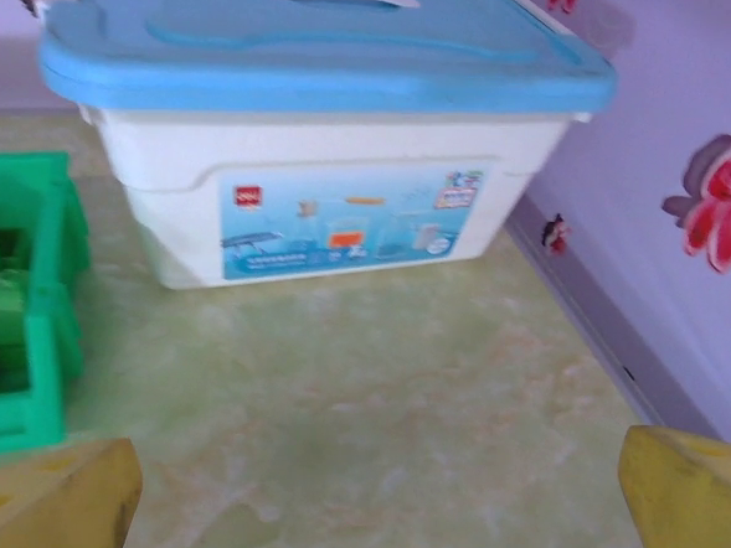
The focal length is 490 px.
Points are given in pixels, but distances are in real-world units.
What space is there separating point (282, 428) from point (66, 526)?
0.23 metres

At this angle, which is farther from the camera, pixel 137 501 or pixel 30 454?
pixel 30 454

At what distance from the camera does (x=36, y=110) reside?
1.547 feet

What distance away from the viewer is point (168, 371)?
31.1cm

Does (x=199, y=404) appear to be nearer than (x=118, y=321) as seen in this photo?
Yes

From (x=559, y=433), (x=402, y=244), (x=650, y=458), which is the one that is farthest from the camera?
(x=402, y=244)

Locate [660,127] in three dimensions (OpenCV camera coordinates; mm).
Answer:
(237, -118, 380)

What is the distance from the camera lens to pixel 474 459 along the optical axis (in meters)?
0.31

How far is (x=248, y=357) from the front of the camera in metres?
0.33

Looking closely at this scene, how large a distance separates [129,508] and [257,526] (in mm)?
190

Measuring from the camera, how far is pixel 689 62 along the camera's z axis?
0.35 meters

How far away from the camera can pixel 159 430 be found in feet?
0.93

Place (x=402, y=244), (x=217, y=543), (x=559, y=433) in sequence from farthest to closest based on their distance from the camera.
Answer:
(x=402, y=244), (x=559, y=433), (x=217, y=543)

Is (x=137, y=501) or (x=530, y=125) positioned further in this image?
(x=530, y=125)

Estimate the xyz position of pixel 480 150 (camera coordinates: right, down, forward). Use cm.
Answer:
(7.6, -8.1, 31.5)

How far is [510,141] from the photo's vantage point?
313mm

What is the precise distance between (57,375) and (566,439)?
1.017 ft

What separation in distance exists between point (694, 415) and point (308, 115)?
373 millimetres

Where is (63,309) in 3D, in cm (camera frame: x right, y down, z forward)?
(-16.0, 1.9, 25.5)

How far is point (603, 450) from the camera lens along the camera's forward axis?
32.5 centimetres

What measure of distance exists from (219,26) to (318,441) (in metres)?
0.24

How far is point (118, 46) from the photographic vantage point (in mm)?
214

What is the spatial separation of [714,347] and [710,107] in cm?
17.8
